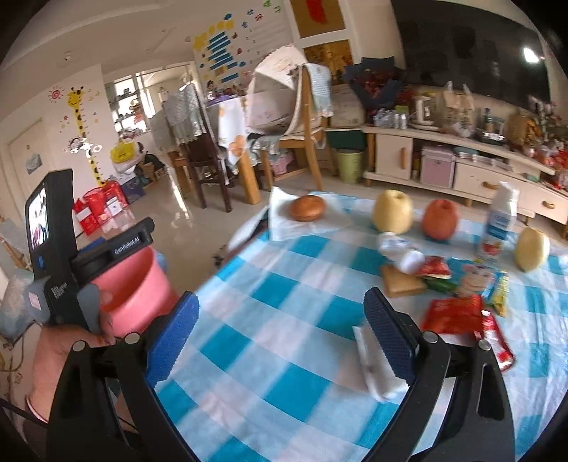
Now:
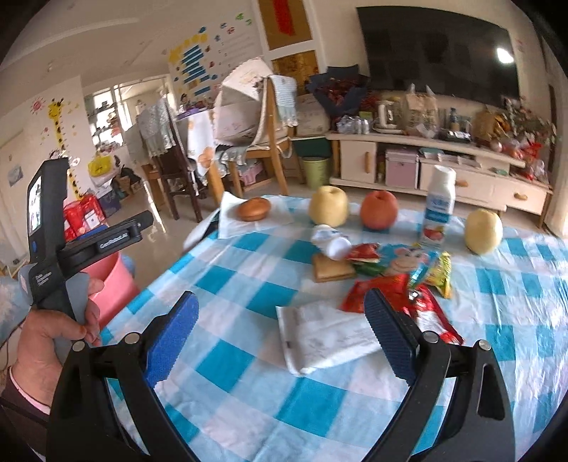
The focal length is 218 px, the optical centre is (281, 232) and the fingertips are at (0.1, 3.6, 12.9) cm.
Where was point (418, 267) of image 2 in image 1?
[486, 287]
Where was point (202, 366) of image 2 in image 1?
[271, 395]
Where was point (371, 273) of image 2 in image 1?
[441, 289]
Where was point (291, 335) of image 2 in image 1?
[373, 358]
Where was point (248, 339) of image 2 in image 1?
[322, 362]
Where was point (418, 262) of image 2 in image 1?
[487, 281]
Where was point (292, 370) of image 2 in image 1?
[376, 396]
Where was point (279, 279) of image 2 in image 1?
[349, 293]
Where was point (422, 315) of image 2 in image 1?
[486, 335]
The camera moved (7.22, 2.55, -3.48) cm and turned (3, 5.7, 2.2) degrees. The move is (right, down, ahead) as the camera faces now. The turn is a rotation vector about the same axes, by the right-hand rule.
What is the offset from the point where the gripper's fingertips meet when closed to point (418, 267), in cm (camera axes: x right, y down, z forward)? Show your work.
Same point in image 1: (486, 287)
Lens distortion: too large to triangulate
Depth by eye ≈ 22.6 cm
Right of the camera ≈ 16.7 cm
Down from the camera ≈ 4.3 cm
From the fingertips = (right, down, depth) - fingertips = (16.7, 4.3, 22.6) - (0.1, 3.6, 12.9) = (16.6, 0.7, 9.7) cm
Would the fingertips close on that exact spot? no
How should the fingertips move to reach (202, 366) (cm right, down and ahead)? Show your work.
Same point in image 1: (271, 395)
Lens distortion: too large to triangulate
Depth by eye ≈ 21.2 cm
Right of the camera ≈ -9.5 cm
Down from the camera ≈ 16.0 cm
From the fingertips = (right, down, depth) - fingertips = (-9.5, 16.0, 21.2) - (0.1, 3.6, 12.9) = (-9.6, 12.4, 8.3) cm
Would the fingertips close on that exact spot? no
